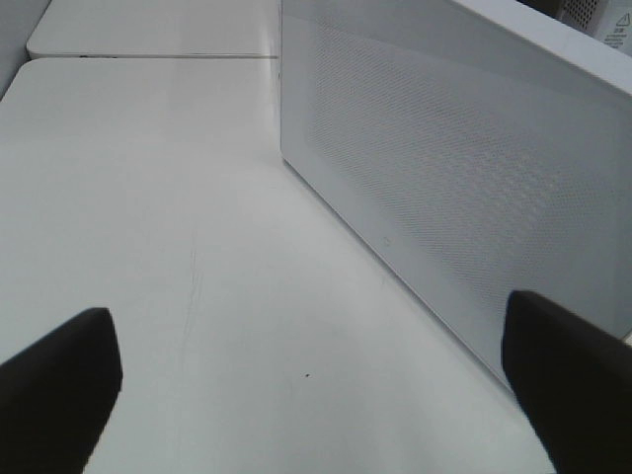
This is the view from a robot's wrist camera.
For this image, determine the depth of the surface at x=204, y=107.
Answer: ~60.3 cm
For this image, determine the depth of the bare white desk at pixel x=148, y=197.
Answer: ~49.7 cm
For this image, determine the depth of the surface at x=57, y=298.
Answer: ~41.5 cm
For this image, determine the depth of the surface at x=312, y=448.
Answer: ~34.6 cm
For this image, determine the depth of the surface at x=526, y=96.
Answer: ~25.7 cm
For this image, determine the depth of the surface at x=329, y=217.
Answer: ~49.1 cm
